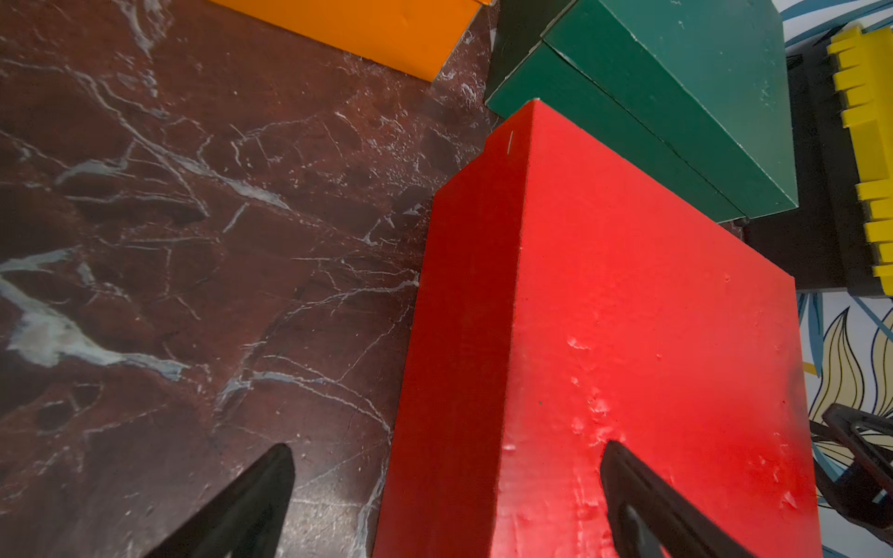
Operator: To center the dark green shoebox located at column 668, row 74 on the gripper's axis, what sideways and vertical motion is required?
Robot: right: 163 mm; up: 109 mm
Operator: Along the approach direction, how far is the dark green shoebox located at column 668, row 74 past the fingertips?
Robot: around 205 mm
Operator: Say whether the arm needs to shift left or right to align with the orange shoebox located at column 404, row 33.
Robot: left
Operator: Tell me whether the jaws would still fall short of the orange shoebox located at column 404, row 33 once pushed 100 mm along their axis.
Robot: yes
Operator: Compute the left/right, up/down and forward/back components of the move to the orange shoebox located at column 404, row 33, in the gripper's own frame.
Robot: left: 29 mm; up: 133 mm; forward: 211 mm
